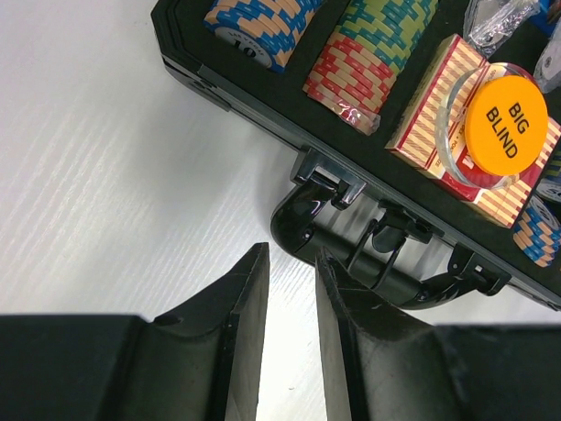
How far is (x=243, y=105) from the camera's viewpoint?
0.17 m

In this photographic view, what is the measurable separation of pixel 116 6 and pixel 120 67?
31 mm

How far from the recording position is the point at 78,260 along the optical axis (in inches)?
7.94

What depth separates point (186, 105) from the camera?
204 mm

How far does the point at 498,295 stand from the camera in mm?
284

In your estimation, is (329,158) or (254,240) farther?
(254,240)

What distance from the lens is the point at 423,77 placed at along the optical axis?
0.18 metres

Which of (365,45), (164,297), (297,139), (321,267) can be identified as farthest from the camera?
(164,297)

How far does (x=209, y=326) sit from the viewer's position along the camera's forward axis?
0.07 m

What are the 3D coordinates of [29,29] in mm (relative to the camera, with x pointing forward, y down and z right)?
(181, -91, -126)

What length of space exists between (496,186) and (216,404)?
17.8 cm

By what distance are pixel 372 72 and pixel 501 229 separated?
126 millimetres

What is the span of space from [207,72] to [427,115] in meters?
0.11

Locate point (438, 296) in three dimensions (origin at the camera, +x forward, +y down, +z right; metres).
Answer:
(0.236, 0.058, 0.106)

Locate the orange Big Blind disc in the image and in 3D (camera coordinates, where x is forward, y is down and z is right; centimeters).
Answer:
(505, 125), at (17.2, -4.2, 11.1)

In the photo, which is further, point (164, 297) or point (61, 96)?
point (164, 297)

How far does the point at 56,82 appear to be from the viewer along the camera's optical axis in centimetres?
18.7

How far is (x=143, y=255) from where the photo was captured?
0.690ft
